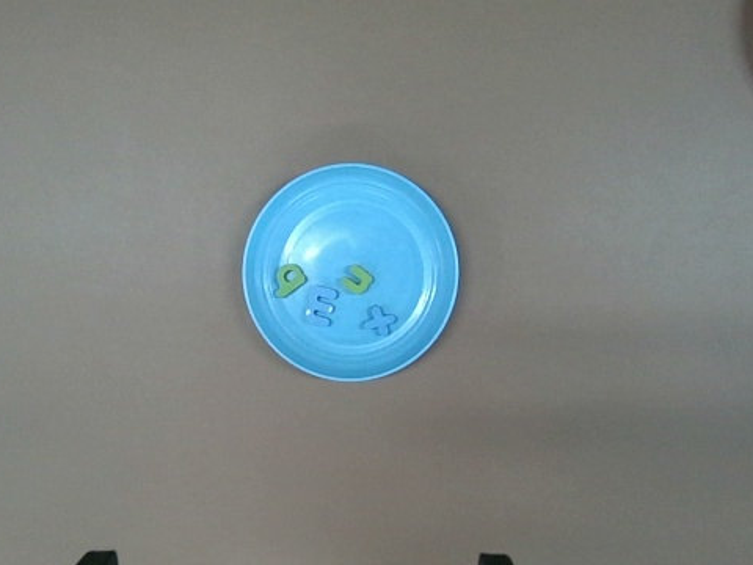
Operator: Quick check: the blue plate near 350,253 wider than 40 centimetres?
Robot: no
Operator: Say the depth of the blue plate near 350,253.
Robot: 57.6 centimetres
